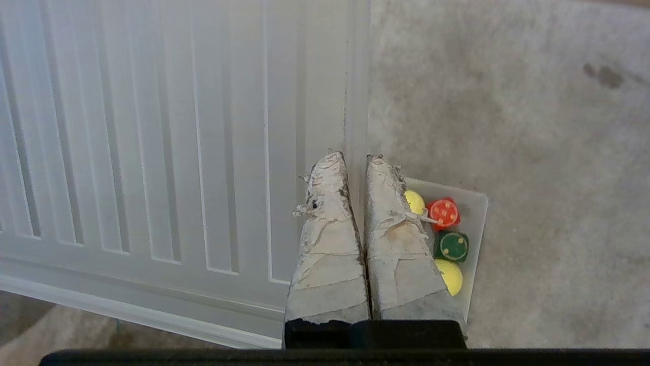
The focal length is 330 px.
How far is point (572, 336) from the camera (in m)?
0.56
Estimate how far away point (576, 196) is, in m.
0.60
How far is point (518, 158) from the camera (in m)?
0.63
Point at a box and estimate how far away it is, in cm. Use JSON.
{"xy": [480, 203], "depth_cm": 55.2}
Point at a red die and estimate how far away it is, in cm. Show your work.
Location: (444, 212)
Endpoints: (438, 199), (448, 228)
Size in pixels = √((448 − 438)² + (228 − 199)²) = 31 px
Real size ≈ 5.2 cm
Depth = focal length × real size / size in pixels = 330 × 5.2 / 31 = 55.4 cm
